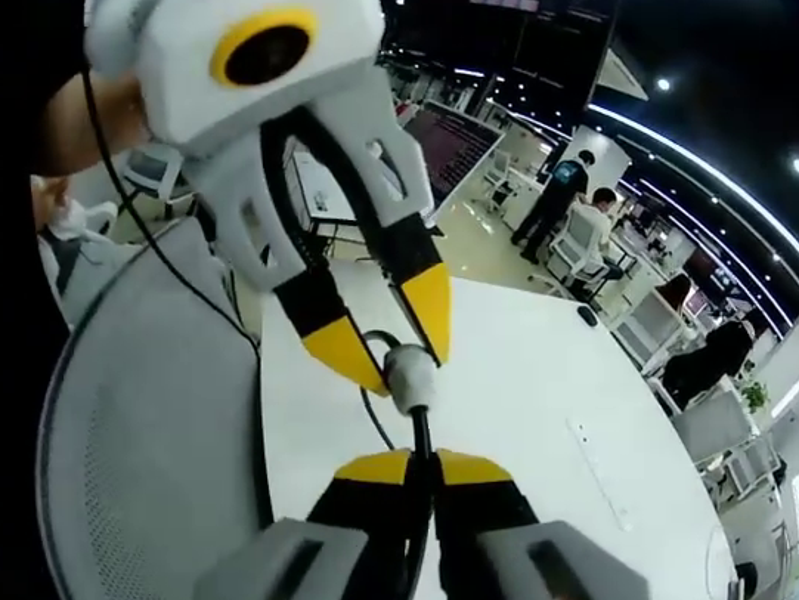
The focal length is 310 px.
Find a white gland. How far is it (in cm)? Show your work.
Location: (409, 379)
Opposite edges: (389, 387), (435, 368)
Span in pixels = sqrt((435 - 389)^2 + (387 - 368)^2) = 50 px
Actual span: about 2.1 cm
Distance from the camera = focal length * actual span / span in pixels = 310 * 2.1 / 50 = 13.0 cm
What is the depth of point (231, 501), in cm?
24.1
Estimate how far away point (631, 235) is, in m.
2.91
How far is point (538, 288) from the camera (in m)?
3.07
